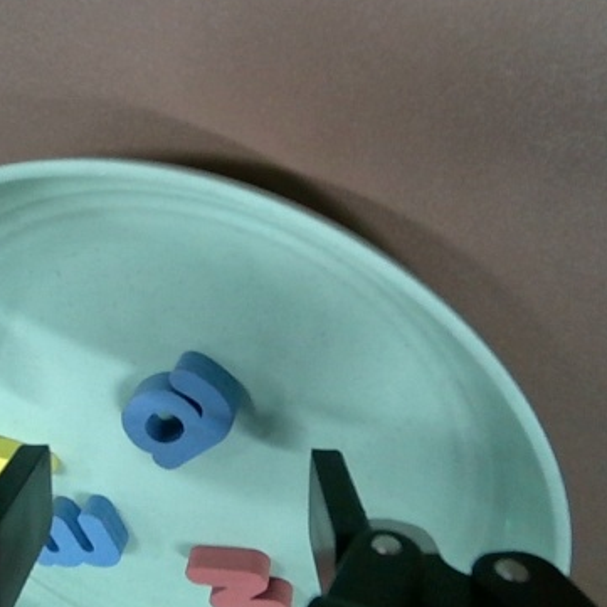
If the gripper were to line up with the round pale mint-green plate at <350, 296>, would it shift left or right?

right

